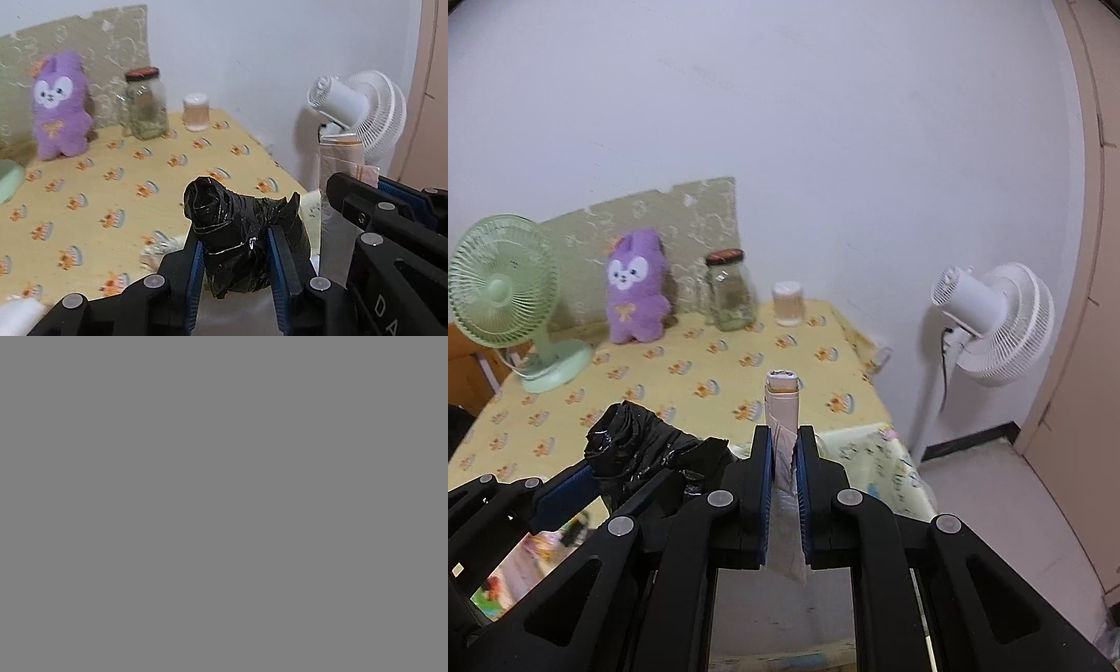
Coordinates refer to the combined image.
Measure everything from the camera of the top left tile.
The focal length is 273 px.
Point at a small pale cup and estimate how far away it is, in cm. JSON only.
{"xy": [196, 112], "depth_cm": 56.9}
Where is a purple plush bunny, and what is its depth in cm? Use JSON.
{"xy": [60, 105], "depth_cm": 45.2}
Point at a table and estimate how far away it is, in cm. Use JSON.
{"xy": [63, 187], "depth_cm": 40.8}
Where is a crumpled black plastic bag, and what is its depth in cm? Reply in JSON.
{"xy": [244, 231], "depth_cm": 11.0}
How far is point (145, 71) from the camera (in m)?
0.507
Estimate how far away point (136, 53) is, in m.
0.564
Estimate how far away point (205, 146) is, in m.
0.529
